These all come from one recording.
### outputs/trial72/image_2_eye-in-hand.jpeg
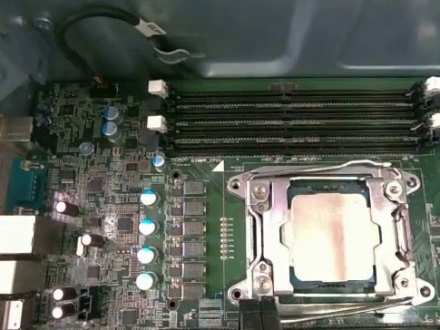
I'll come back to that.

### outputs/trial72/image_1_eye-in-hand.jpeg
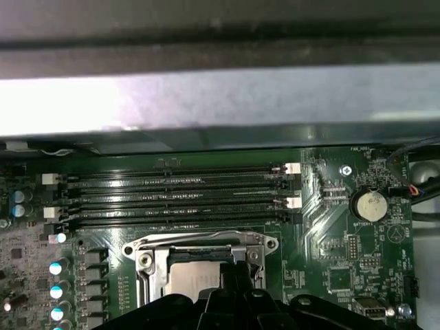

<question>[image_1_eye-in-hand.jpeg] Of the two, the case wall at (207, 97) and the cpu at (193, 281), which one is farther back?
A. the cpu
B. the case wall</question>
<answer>A</answer>
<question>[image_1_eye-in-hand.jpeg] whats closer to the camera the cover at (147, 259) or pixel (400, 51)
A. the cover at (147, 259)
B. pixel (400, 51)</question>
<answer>B</answer>
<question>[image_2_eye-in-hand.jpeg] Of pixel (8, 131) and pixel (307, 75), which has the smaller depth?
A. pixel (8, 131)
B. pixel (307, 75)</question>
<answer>A</answer>
